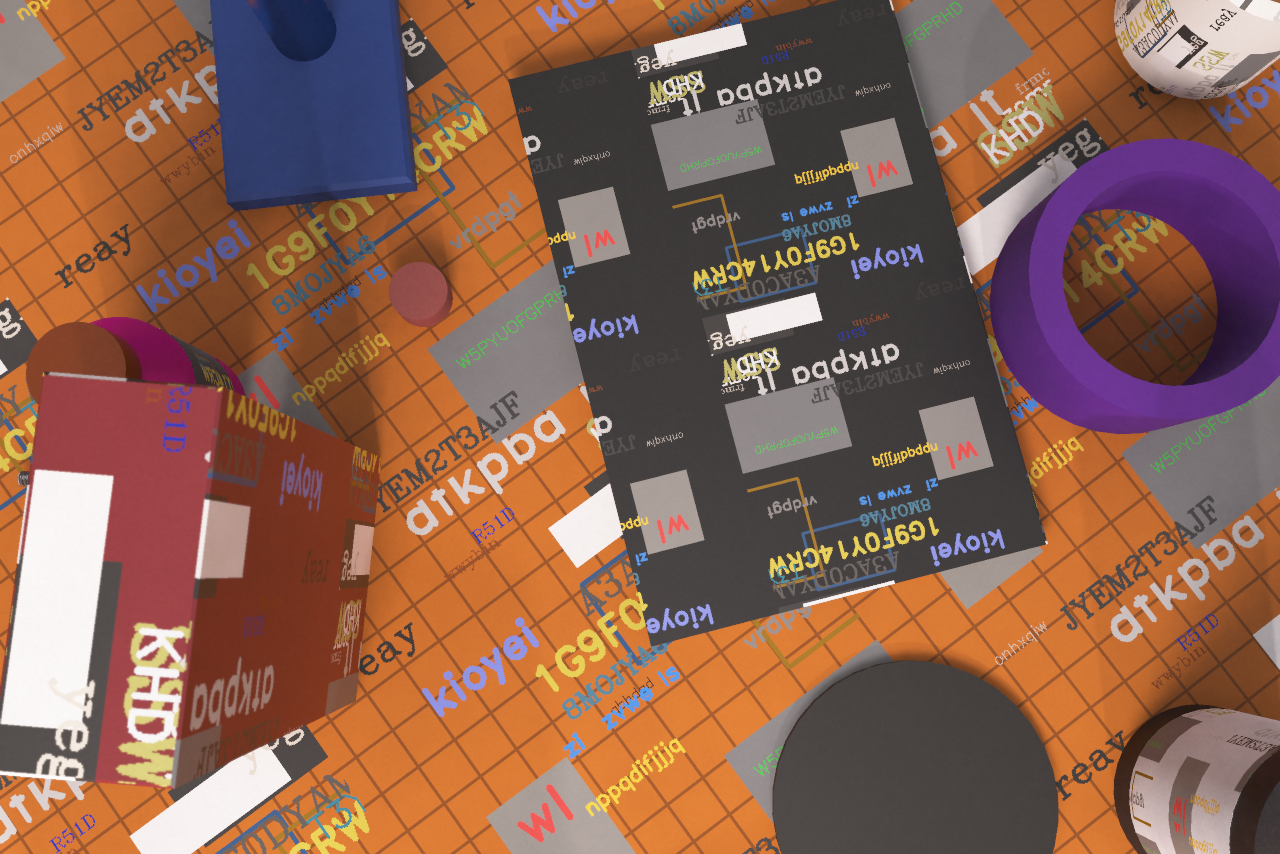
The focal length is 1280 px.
If I'm looking through this camera, how far away is the spot at pixel (1203, 785)? Tell me briefly.
Answer:
Roughly 15.9 inches from the viewpoint.
If I'm looking through this camera, how far away is the box at (179, 582)? Tell me briefly.
Answer:
Roughly 11.3 inches from the viewpoint.
If I'm looking through this camera, how far away is the book at (773, 317)? Tell me briefly.
Answer:
Roughly 18.7 inches from the viewpoint.
If I'm looking through this camera, how far away is the spot at pixel (1166, 550)? Tell me briefly.
Answer:
Roughly 18.9 inches from the viewpoint.
If I'm looking through this camera, how far away is the cap at (420, 294)? Tell me briefly.
Answer:
Roughly 18.6 inches from the viewpoint.
If I'm looking through this camera, how far away is the spot at pixel (623, 339)? Tell me briefly.
Answer:
Roughly 18.7 inches from the viewpoint.
